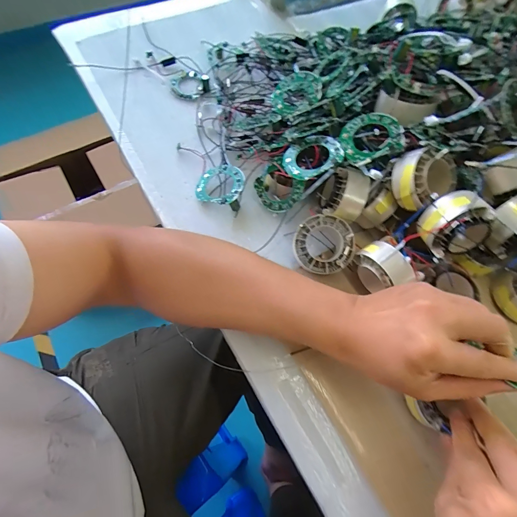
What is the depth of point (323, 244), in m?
0.347
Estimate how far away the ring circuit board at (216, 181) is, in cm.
41.0
